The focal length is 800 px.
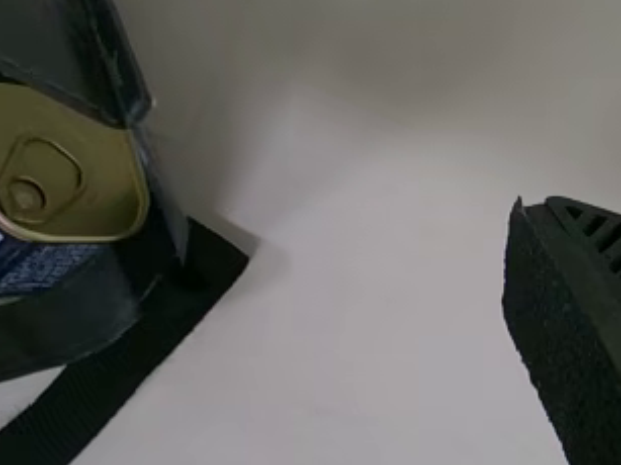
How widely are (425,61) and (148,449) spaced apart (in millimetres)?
144

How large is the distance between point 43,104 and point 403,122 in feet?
0.353

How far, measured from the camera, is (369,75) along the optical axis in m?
0.237

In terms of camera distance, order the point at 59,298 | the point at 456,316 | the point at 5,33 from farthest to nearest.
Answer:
the point at 59,298
the point at 456,316
the point at 5,33

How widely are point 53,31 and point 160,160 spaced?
0.095 meters

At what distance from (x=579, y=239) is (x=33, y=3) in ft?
0.411

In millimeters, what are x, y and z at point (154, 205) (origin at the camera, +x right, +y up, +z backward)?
(-48, 9, -245)

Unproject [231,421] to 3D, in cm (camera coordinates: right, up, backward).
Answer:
(-2.3, -5.5, -23.8)

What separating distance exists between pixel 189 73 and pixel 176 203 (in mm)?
46

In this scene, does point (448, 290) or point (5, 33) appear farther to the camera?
point (448, 290)

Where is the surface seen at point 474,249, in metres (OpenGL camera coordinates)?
(0.044, -0.004, -0.217)

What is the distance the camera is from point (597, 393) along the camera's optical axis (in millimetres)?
86

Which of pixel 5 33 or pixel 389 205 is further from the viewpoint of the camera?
pixel 389 205

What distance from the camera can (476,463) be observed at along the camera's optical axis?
209mm

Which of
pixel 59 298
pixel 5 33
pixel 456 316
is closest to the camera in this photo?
pixel 5 33

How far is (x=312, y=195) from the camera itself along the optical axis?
239mm

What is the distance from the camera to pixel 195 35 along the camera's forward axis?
0.868 feet

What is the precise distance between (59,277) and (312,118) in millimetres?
93

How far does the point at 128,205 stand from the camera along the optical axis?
9.45 inches

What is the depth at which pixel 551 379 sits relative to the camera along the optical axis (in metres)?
0.102

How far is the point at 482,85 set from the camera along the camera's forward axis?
223 millimetres

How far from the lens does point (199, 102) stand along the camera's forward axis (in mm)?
260

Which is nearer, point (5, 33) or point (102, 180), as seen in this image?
point (5, 33)
